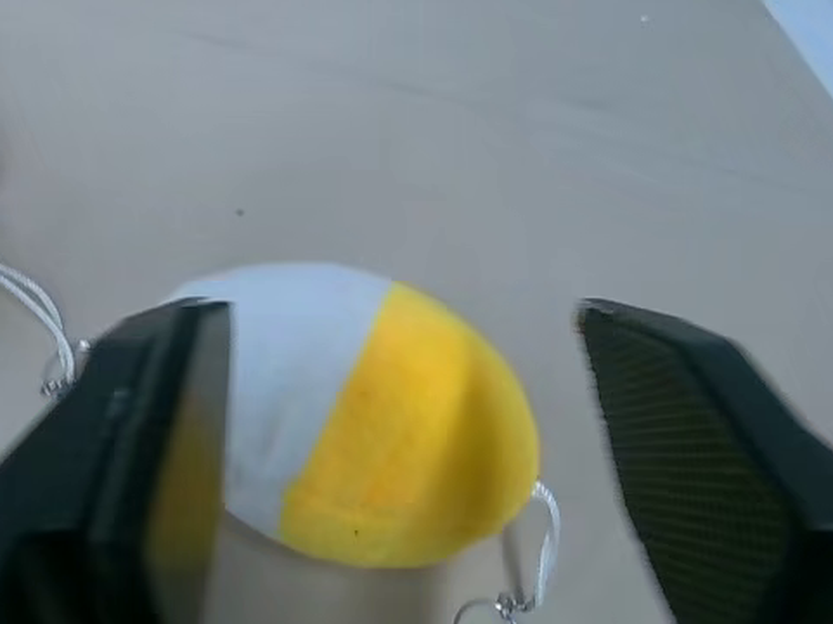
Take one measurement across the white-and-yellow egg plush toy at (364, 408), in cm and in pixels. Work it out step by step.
Actual size: about 6.4 cm
Endpoints: (322, 264), (410, 565)
Size in pixels = sqrt((410 - 322)^2 + (565 - 264)^2) = 314 px
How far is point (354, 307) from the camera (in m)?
0.140
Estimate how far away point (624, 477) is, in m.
0.088
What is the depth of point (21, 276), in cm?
18.8
